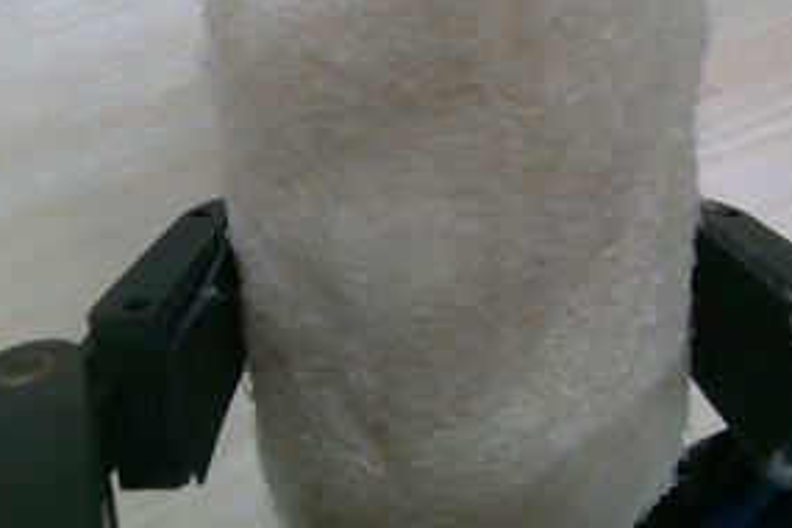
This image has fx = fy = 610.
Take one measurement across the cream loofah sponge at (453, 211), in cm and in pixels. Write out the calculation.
Real size ≈ 5.7 cm
Edge pixels: (229, 208), (695, 215)
Size in pixels = √((695 − 229)² + (215 − 208)²) = 466 px
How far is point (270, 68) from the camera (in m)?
0.06
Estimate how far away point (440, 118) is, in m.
0.06
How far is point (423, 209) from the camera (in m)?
0.07
